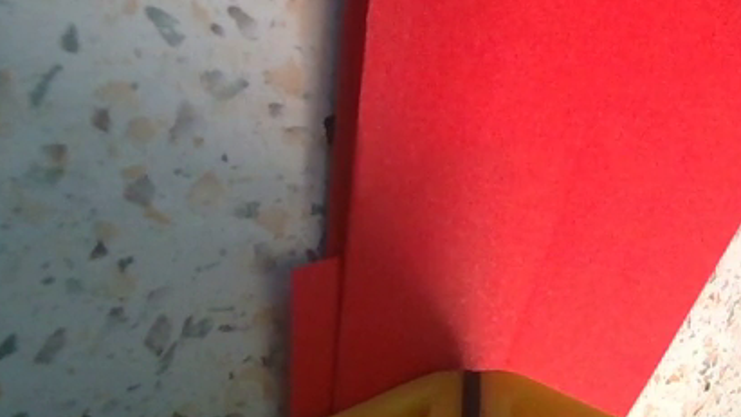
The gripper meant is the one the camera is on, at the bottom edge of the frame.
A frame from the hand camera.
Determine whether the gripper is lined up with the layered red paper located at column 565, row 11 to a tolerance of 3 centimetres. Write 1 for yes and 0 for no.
0
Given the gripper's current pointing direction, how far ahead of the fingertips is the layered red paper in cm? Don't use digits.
two centimetres
